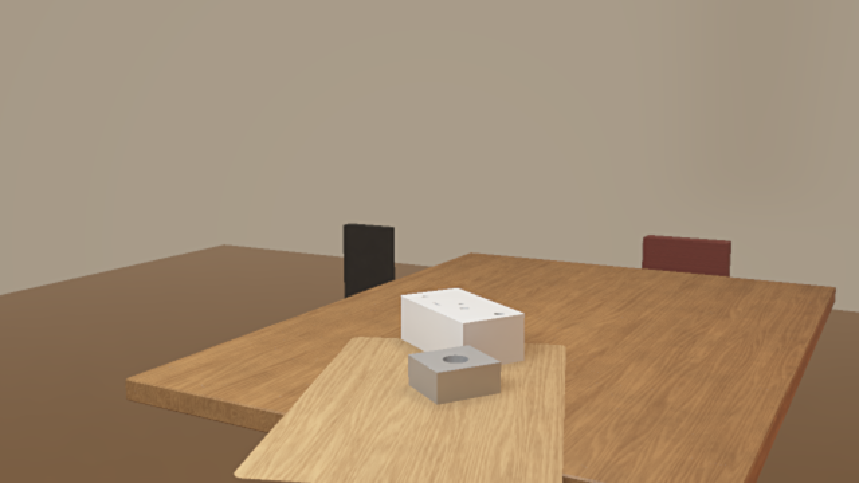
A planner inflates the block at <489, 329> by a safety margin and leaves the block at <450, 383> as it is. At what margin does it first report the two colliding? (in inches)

0.5

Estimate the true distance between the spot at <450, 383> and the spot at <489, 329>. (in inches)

5.7

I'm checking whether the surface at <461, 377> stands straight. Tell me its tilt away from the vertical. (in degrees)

0

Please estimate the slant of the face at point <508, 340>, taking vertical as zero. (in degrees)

0

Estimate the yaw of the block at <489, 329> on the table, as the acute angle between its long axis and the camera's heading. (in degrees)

29

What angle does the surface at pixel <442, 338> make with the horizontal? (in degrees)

90

